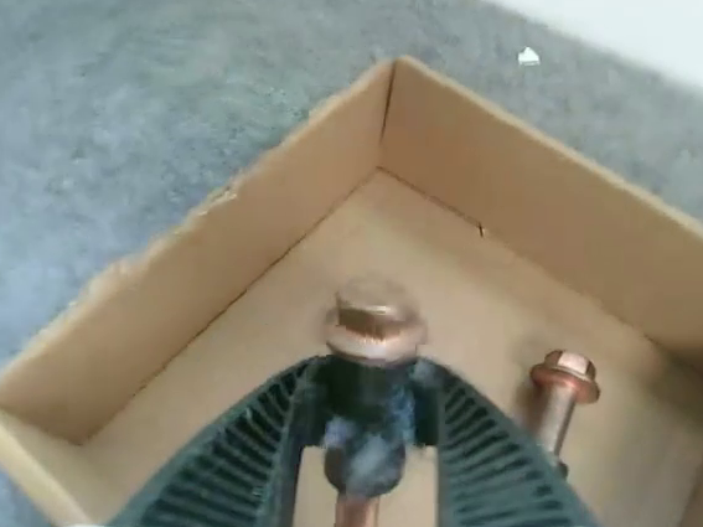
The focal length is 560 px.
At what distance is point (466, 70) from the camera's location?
0.861ft

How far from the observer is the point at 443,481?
88 millimetres

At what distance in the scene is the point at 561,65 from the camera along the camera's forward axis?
0.27 m

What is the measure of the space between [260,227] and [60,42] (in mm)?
155

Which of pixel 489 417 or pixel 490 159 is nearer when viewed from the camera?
pixel 489 417

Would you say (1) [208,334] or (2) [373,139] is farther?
(2) [373,139]

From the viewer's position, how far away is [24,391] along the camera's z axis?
0.13 m

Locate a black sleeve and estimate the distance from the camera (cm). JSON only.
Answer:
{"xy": [368, 396], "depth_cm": 10.8}

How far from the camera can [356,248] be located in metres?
0.20

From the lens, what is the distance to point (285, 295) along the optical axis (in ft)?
0.63

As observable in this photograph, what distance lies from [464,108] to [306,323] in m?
0.09

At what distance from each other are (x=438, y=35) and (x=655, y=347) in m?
0.18

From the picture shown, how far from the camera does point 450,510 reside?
0.08 m

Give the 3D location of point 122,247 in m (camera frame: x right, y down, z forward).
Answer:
(-0.080, -0.006, 0.202)

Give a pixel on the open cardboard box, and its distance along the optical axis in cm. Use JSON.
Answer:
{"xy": [205, 279], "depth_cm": 16.8}

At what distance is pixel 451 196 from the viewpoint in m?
0.21

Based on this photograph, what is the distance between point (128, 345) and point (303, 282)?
6.1cm

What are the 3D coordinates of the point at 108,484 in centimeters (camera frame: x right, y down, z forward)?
(-6.4, 5.9, 15.3)

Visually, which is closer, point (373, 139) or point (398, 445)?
point (398, 445)
